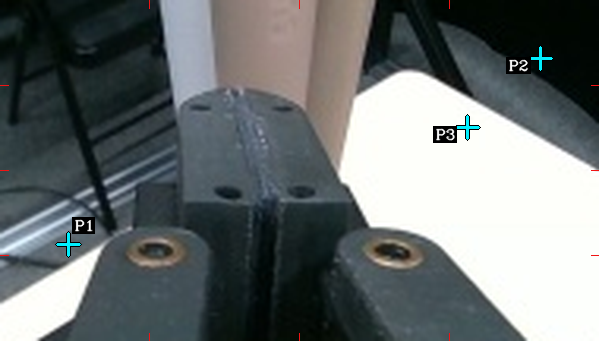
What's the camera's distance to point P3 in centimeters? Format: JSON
{"value_cm": 68}
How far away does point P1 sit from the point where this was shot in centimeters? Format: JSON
{"value_cm": 134}
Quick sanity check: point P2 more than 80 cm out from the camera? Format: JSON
{"value": true}
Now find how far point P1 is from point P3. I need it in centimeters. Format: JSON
{"value_cm": 93}
